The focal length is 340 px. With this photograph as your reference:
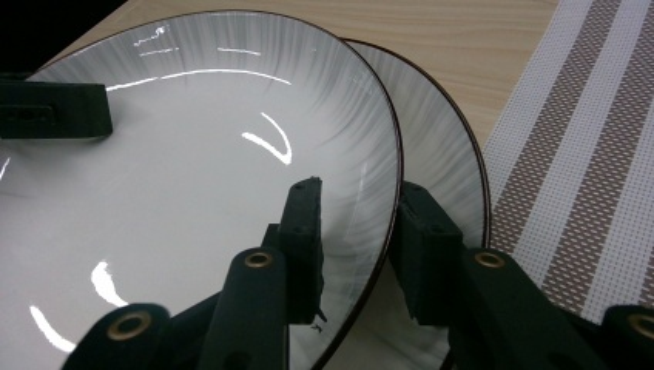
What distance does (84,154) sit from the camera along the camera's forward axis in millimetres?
168

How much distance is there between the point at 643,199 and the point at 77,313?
204 mm

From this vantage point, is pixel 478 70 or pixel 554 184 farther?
pixel 478 70

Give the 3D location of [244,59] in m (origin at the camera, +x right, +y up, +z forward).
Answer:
(-0.042, 0.064, 0.171)

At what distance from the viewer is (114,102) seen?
17.4cm

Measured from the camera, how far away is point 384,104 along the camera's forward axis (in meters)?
0.104

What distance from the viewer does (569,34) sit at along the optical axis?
164 millimetres

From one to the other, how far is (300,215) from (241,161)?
9.6 centimetres

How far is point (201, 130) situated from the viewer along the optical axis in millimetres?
176

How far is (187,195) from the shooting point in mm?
163

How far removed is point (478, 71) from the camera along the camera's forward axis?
0.169 m

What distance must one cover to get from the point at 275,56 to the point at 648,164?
158mm

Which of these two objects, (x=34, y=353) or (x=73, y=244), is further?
(x=73, y=244)

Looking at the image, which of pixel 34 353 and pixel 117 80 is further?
pixel 117 80

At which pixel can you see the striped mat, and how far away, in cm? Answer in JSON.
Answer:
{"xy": [586, 154], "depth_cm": 12.8}

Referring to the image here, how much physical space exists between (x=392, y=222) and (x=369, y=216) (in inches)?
0.50

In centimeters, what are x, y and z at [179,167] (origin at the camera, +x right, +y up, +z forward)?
(-7.4, 0.9, 17.0)

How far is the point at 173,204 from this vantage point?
6.36 inches
